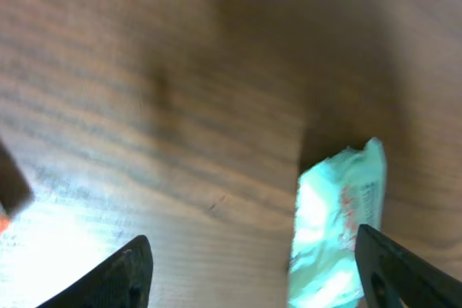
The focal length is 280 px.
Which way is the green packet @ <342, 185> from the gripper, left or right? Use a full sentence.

In the photo, the green packet @ <342, 185> is found to the right of the gripper.

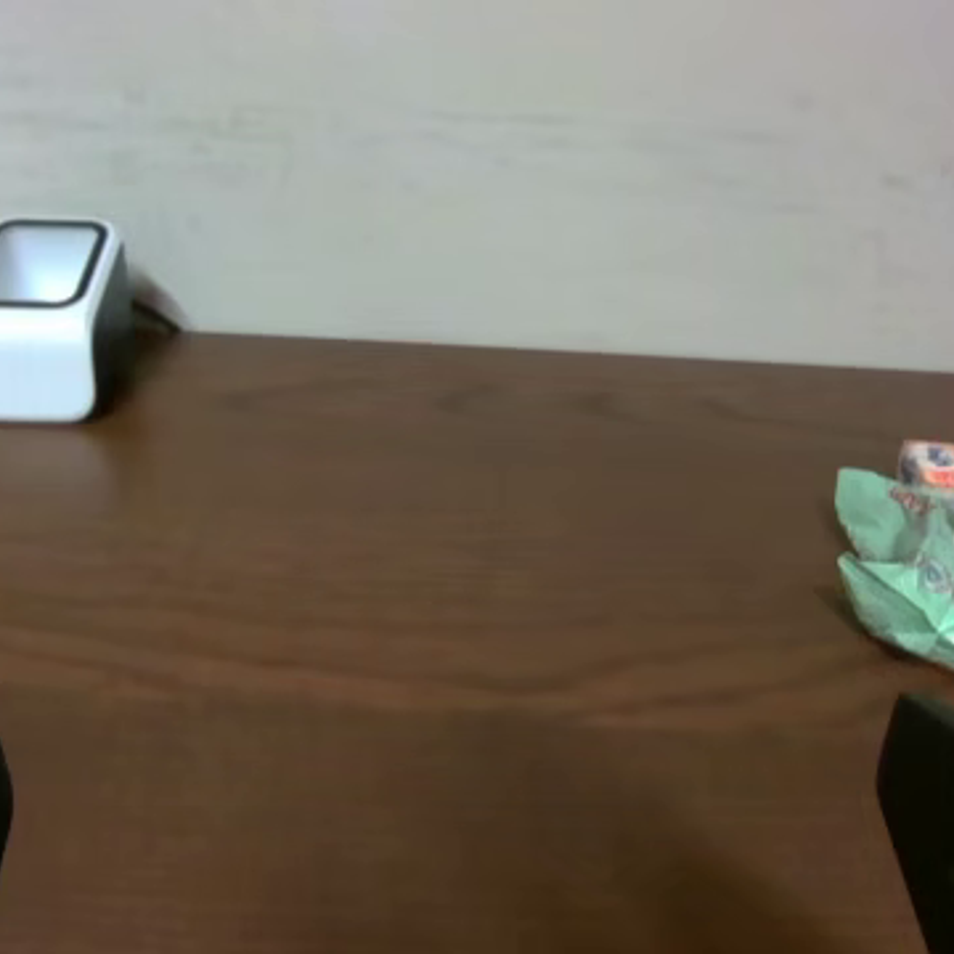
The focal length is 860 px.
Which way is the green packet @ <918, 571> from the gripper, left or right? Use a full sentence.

In the photo, the green packet @ <918, 571> is found to the right of the gripper.

